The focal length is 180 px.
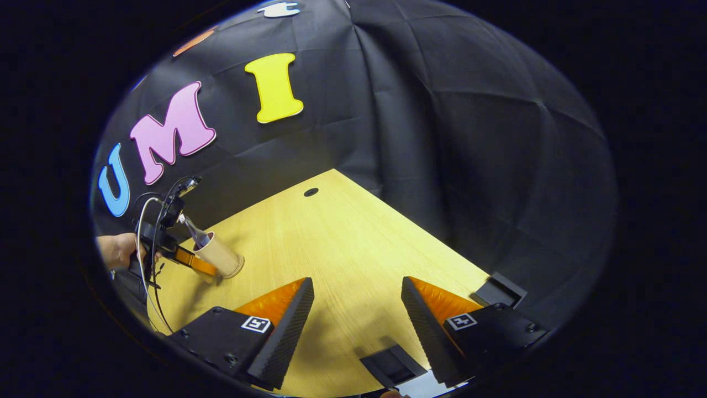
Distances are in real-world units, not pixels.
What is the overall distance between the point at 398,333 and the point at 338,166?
25.90 inches

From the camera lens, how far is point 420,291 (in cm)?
11.2

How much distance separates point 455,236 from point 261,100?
34.11 inches

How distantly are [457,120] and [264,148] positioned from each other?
23.82 inches

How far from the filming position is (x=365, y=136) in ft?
2.118

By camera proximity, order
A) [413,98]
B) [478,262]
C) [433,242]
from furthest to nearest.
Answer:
[478,262] > [413,98] > [433,242]

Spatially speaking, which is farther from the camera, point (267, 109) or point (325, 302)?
point (267, 109)

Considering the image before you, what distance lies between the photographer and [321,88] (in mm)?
493

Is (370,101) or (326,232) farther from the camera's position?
(370,101)

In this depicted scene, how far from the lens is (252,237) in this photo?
419 mm

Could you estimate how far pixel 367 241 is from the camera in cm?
32.1

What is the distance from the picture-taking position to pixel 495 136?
0.288m

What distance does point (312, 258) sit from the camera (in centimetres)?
31.1

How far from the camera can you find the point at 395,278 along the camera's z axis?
9.45 inches

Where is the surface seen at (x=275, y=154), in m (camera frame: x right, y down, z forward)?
(-0.279, -0.199, 0.563)

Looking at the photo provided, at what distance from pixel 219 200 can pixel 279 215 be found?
0.313m

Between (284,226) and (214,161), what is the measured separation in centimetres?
38.3

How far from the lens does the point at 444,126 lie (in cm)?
40.7

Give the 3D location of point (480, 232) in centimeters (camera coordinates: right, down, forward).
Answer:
(39.8, 10.1, 45.4)

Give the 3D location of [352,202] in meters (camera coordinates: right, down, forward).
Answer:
(-0.006, -0.007, 0.452)

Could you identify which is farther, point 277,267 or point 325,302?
point 277,267

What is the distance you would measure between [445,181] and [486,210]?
17.6cm

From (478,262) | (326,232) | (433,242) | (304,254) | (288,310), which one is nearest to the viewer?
(288,310)
